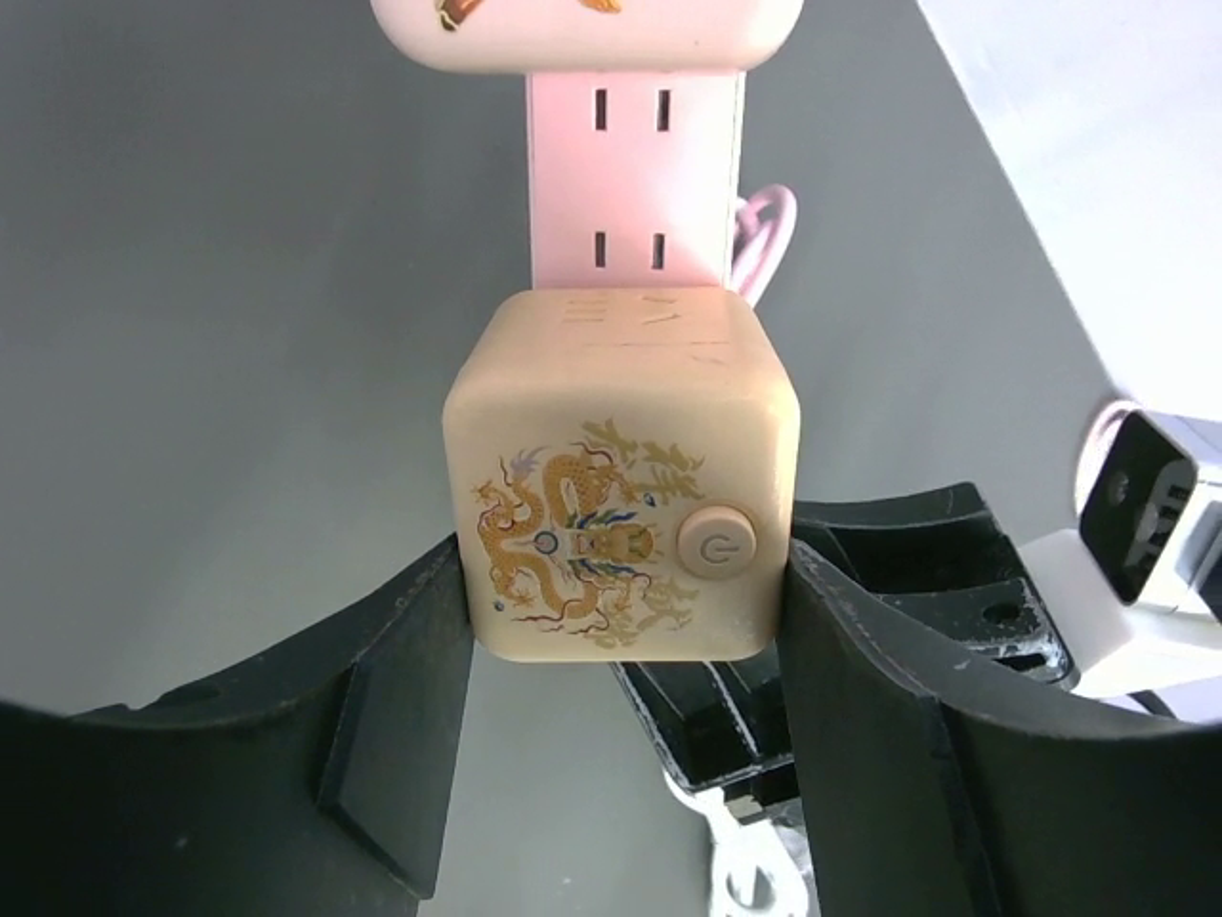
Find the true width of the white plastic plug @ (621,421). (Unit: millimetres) Close to 54 mm.
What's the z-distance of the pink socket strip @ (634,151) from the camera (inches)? 5.4 in or so.
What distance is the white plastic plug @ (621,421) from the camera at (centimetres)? 11.2 cm from the camera.
